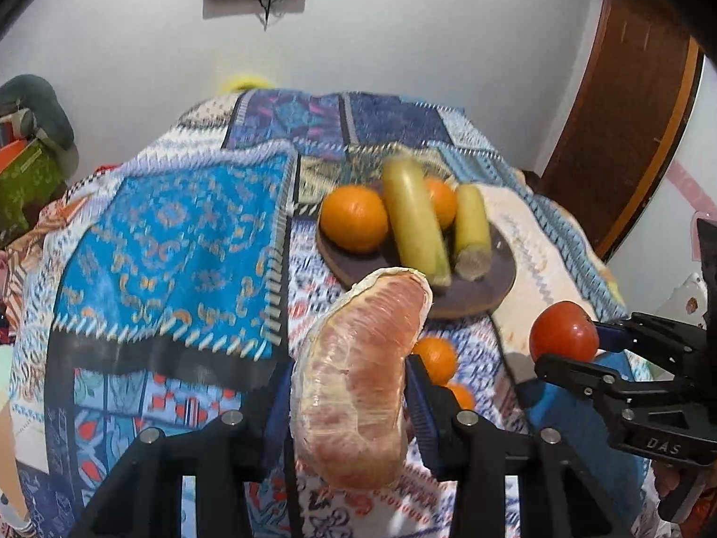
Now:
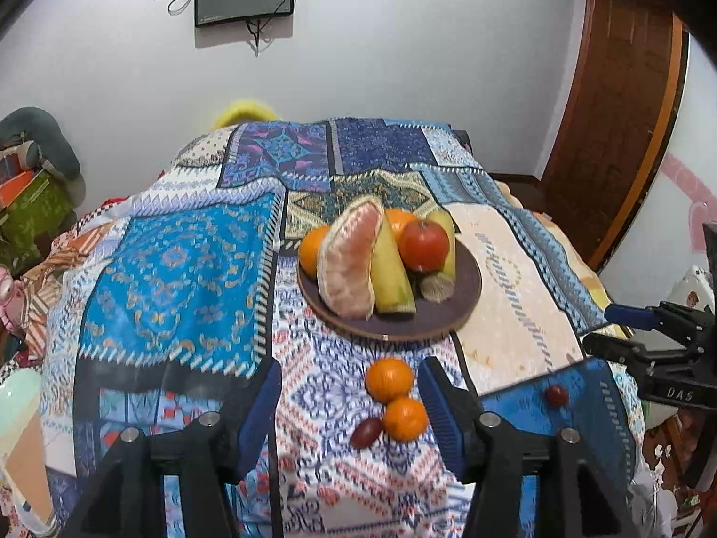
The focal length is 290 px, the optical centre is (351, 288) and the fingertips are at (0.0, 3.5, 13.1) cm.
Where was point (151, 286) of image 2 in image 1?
[142, 247]
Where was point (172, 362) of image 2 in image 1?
[163, 336]
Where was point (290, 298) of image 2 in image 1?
[308, 265]
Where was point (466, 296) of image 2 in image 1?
[501, 275]
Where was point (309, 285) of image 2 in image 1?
[331, 250]
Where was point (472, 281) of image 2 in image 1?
[506, 260]
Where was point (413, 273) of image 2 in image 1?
[447, 246]
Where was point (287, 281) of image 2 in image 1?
[304, 247]
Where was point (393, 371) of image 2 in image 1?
[436, 352]
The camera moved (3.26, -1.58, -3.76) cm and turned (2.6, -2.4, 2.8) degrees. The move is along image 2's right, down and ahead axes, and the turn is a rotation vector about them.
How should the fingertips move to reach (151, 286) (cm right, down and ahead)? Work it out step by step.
Same point in image 1: (142, 247)
Lens distortion: too large to triangulate
Estimated depth ≈ 24.5 cm
Right of the camera ≈ -20.4 cm
Down from the camera ≈ -0.2 cm
Offset = (right, down, depth) − fingertips = (-20.4, -0.2, 24.5) − (0.0, 3.5, 13.1) = (-20.4, -3.7, 11.4) cm
Between the fingers? no
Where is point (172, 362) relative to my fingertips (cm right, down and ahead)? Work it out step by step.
Same point in image 1: (163, 336)
Lens distortion: too large to triangulate
Estimated depth ≈ 19.9 cm
Right of the camera ≈ -14.7 cm
Down from the camera ≈ 6.0 cm
Offset = (right, down, depth) − fingertips = (-14.7, 6.0, 19.9) − (0.0, 3.5, 13.1) = (-14.7, 2.5, 6.8) cm
Between the fingers? no
